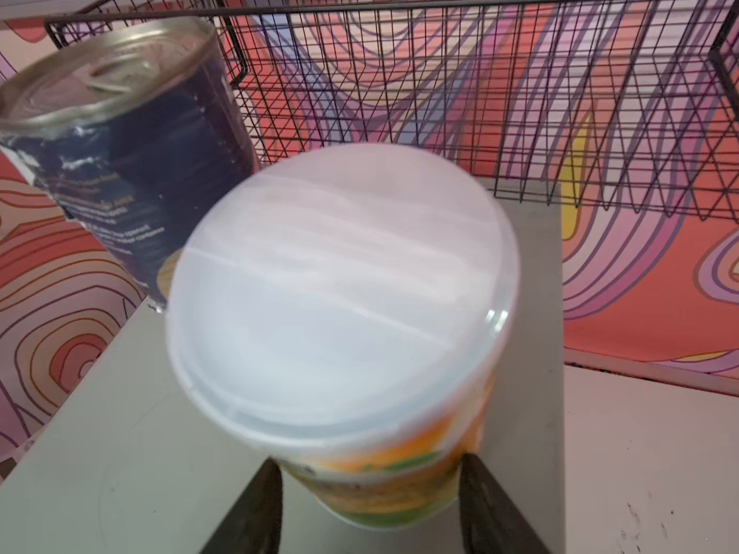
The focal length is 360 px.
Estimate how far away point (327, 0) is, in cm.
31.2
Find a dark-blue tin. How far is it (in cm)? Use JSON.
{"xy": [122, 145], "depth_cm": 10.7}
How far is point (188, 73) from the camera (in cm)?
11.0
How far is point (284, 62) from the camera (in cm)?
37.7
